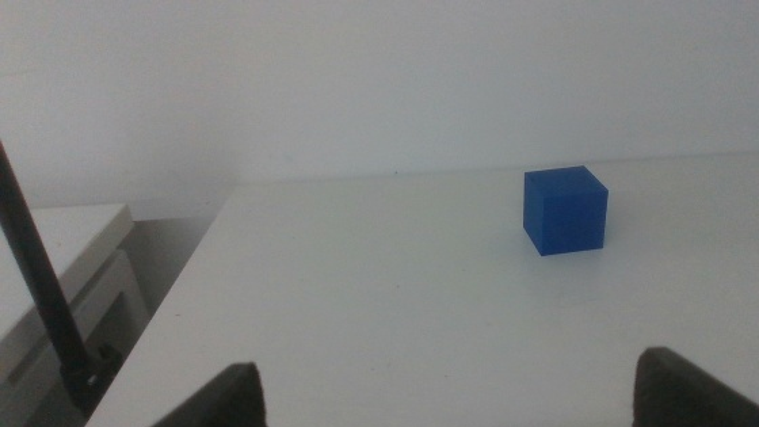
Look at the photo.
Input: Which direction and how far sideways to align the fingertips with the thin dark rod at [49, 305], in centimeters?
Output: left: 28.6
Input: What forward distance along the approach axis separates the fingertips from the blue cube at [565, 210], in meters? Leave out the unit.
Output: 0.342
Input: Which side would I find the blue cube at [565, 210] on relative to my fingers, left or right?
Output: right
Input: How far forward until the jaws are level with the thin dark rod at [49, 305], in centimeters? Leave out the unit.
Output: 30.8
